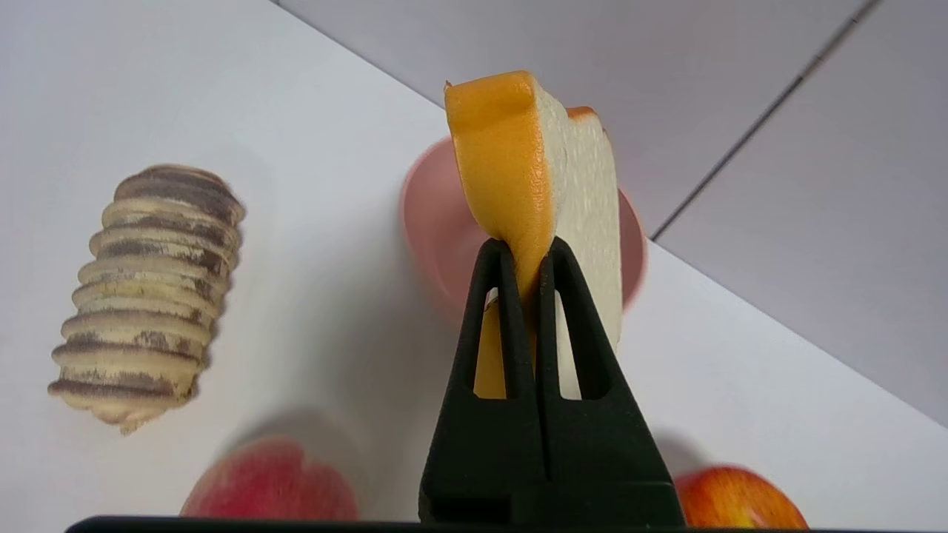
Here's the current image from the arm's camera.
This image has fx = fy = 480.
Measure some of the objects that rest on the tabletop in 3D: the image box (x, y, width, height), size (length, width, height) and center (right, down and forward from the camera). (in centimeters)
- brown striped bread roll: [48, 164, 196, 270], [13.8, 6.6, 5.7], [-17.2, 1.5, 26.4] cm

